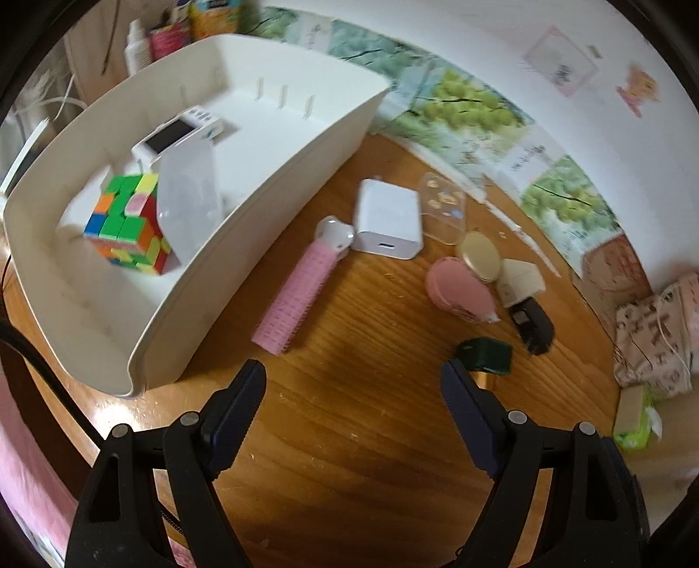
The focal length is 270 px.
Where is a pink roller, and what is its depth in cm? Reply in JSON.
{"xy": [297, 289], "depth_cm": 17.3}
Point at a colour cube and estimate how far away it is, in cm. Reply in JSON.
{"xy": [127, 219], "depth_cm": 12.5}
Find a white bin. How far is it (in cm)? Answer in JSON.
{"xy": [271, 184], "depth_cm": 12.5}
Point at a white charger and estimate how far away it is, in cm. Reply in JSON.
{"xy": [389, 219], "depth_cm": 20.3}
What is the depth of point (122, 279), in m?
0.160
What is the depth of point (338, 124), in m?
0.151
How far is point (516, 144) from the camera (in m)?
0.273
